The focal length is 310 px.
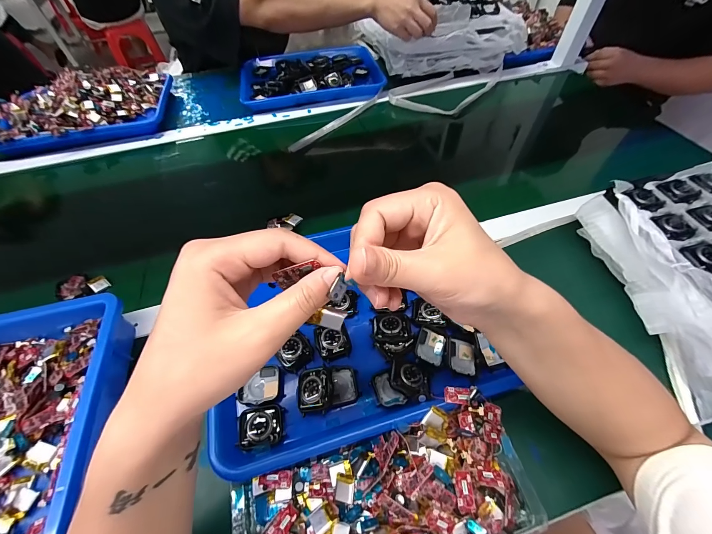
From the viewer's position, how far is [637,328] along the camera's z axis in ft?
1.140

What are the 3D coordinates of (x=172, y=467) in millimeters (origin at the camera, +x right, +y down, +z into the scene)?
(-96, 105, 160)

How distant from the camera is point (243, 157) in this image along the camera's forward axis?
0.980 meters

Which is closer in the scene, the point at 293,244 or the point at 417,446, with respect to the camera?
the point at 293,244

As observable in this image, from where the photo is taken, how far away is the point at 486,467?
10.70 inches

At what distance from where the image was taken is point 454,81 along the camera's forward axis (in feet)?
2.369

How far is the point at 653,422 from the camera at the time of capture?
0.228 metres

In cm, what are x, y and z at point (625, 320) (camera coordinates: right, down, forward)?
(31.5, 6.2, 35.7)

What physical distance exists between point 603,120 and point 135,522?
142.9 cm

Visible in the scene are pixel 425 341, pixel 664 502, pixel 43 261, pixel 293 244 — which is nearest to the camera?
pixel 293 244

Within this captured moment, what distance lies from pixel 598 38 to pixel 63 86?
1493 millimetres

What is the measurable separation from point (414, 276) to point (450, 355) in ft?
0.665

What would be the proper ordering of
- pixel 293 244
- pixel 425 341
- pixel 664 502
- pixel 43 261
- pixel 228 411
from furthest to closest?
pixel 43 261 → pixel 425 341 → pixel 228 411 → pixel 664 502 → pixel 293 244

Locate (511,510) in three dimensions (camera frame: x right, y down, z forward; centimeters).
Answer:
(13.6, 21.4, 26.8)

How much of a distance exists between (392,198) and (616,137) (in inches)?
49.57

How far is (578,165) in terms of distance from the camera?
1.120 m

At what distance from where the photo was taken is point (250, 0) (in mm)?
610

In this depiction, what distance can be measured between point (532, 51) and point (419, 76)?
0.303 m

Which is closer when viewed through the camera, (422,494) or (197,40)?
(422,494)

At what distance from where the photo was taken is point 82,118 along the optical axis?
2.019 feet

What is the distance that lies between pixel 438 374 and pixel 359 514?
0.142m

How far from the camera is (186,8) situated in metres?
0.664
